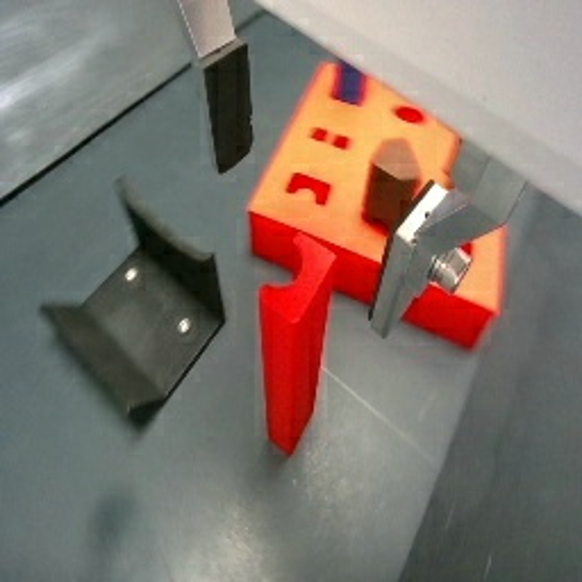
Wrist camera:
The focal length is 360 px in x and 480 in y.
how far is it pixel (x=428, y=478) to pixel (x=330, y=57)
1) 5.6 inches
2) 19.1 inches
3) 10.4 inches
2
Compare the depth of pixel (x=26, y=449) and pixel (x=296, y=244). Which is farther?
1) pixel (x=296, y=244)
2) pixel (x=26, y=449)
2
Pick the farther one: pixel (x=44, y=44) or pixel (x=330, y=57).
1) pixel (x=330, y=57)
2) pixel (x=44, y=44)
1
nearer the camera? pixel (x=364, y=539) or pixel (x=80, y=301)
1) pixel (x=80, y=301)
2) pixel (x=364, y=539)
2
What's the depth of pixel (x=428, y=478) in this frame?
1) 10.9 inches
2) 5.2 inches
1
